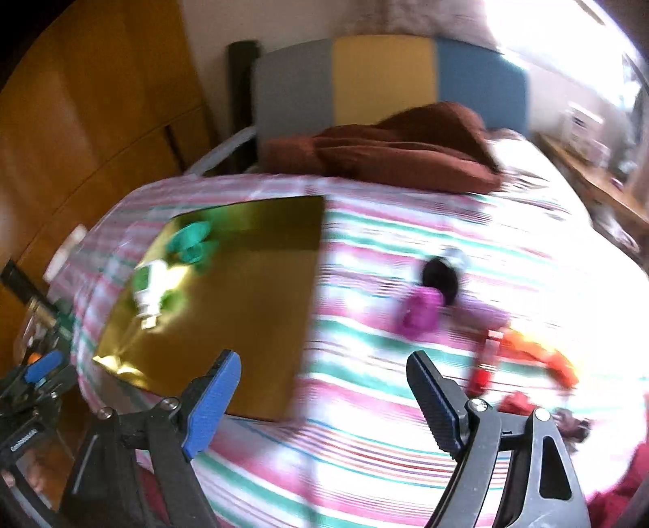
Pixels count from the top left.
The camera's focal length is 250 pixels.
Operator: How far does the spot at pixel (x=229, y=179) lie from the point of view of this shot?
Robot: It's 532 mm away.
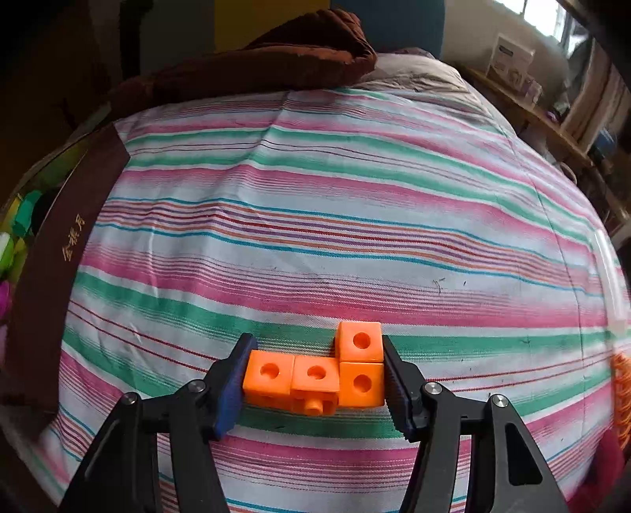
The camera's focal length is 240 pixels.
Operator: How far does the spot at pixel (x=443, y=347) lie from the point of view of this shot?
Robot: It's 120 mm away.
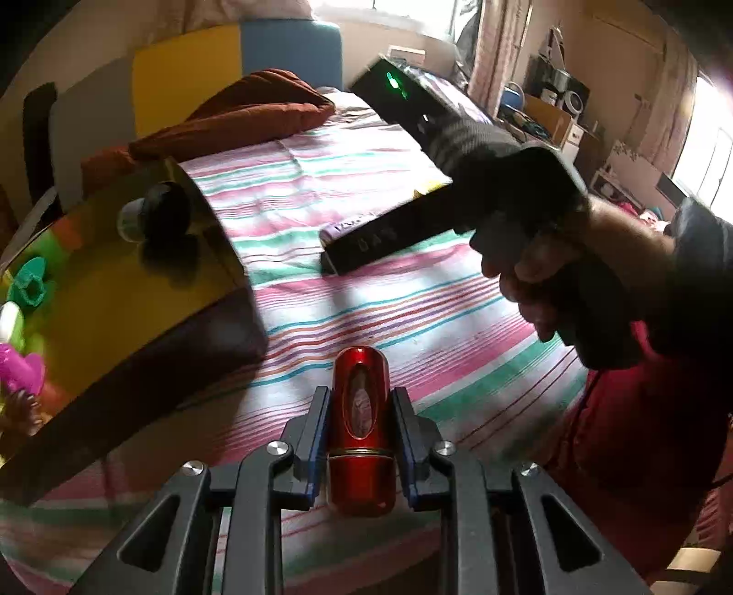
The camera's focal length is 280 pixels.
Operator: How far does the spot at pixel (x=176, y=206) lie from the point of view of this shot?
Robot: It's 192 mm away.
